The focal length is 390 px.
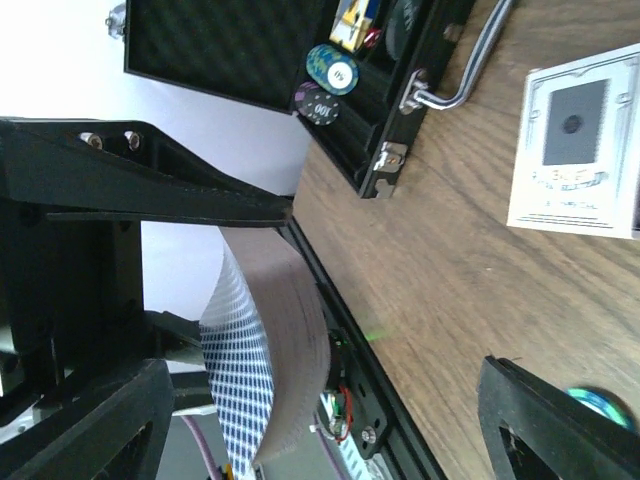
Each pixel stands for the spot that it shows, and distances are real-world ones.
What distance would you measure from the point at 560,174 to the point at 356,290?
9.90 inches

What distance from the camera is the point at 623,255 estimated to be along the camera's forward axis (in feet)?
0.634

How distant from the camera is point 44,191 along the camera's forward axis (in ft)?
0.344

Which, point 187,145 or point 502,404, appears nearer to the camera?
point 502,404

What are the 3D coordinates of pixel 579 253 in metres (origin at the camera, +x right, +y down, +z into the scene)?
(0.144, 0.007, 0.213)

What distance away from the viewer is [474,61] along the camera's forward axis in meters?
0.272

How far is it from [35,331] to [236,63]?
1.400 ft

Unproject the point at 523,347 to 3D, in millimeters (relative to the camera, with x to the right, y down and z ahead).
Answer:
(128, 67, 242)

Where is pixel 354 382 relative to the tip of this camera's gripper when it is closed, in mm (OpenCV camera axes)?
(36, 112, 303)

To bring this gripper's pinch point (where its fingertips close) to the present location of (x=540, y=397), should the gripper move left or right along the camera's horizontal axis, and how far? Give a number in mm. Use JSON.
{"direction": "right", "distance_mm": 38}

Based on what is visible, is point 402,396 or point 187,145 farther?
point 187,145

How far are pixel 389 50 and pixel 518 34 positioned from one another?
0.417 feet

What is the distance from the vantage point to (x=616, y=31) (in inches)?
7.86

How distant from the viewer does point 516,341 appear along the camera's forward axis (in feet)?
0.808

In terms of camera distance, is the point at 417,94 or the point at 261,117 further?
the point at 261,117

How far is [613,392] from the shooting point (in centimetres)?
19.6

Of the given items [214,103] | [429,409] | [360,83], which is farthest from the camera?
[214,103]

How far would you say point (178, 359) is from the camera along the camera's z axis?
0.166 meters

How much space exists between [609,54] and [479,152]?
0.326 feet

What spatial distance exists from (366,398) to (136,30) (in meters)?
0.469

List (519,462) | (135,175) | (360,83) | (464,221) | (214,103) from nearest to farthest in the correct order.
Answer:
(519,462)
(135,175)
(464,221)
(360,83)
(214,103)

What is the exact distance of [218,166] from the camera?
0.587 metres

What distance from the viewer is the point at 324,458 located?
46.9cm

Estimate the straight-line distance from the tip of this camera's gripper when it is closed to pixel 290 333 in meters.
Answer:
0.015

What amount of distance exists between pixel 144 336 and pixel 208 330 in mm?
42

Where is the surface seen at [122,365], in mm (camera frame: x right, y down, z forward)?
(-75, 48, 148)

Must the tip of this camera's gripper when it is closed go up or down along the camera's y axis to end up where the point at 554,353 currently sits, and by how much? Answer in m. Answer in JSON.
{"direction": "down", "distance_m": 0.031}
